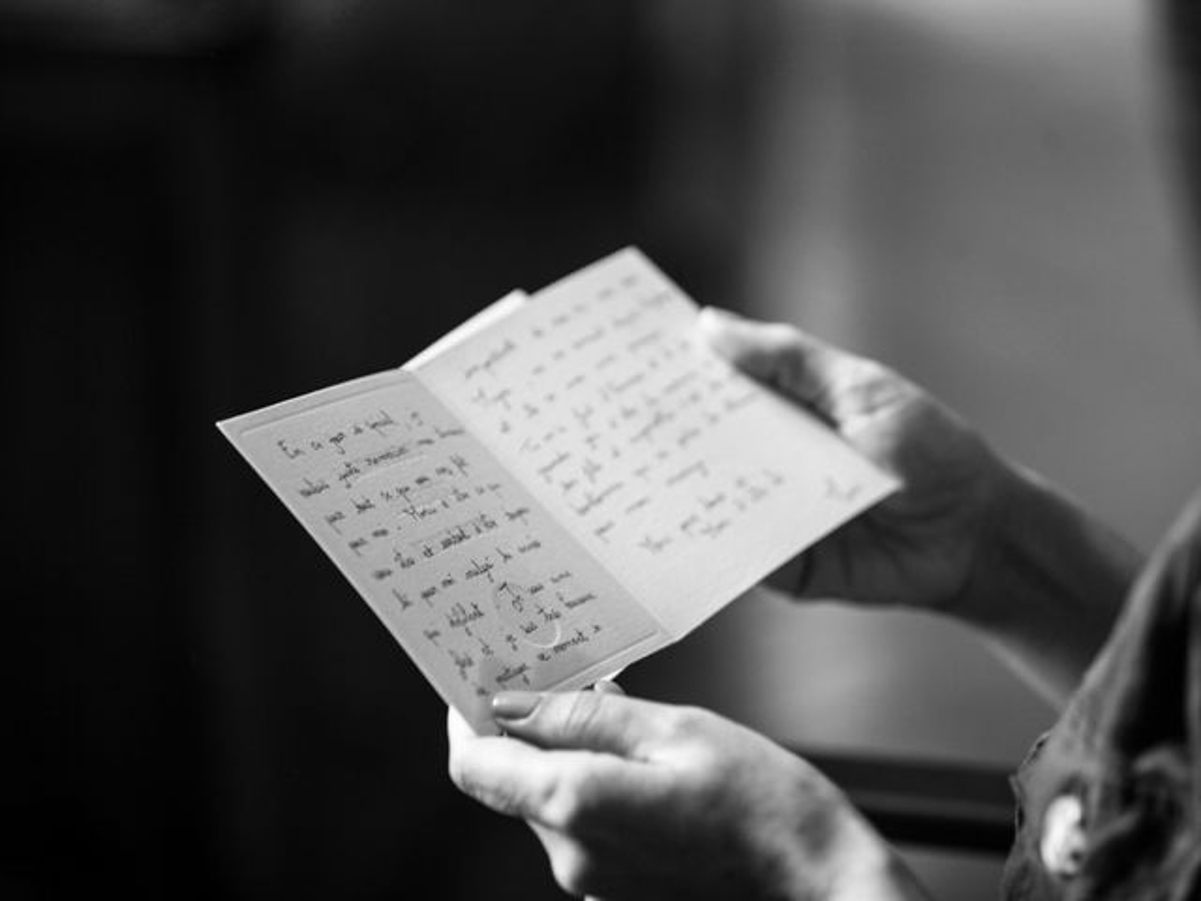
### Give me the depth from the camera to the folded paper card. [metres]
0.754 metres

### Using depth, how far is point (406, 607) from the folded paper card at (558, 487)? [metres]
0.091 metres

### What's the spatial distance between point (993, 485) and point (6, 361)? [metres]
0.515 metres

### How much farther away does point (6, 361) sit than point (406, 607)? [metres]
0.440 metres

